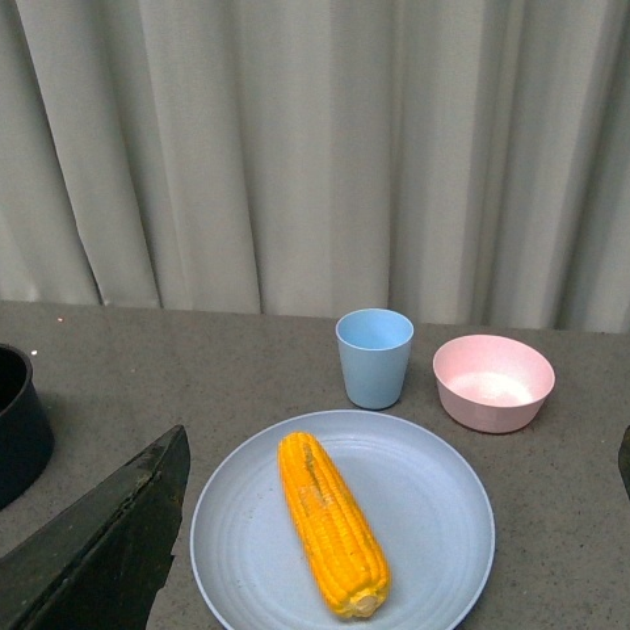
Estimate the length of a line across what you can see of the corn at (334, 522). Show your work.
Actual size ≈ 4.6 cm
Edge pixels: (300, 538), (361, 510)
Apparent size = sqrt((361 - 300)^2 + (538 - 510)^2) = 67 px
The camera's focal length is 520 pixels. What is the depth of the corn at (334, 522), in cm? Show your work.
Depth = focal length * actual size / apparent size = 520 * 4.6 / 67 = 35.7 cm
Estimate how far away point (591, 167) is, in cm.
60.0
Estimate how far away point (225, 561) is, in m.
0.376
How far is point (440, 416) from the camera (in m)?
0.528
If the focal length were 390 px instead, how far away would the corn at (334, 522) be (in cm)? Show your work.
Depth = focal length * actual size / apparent size = 390 * 4.6 / 67 = 26.8 cm
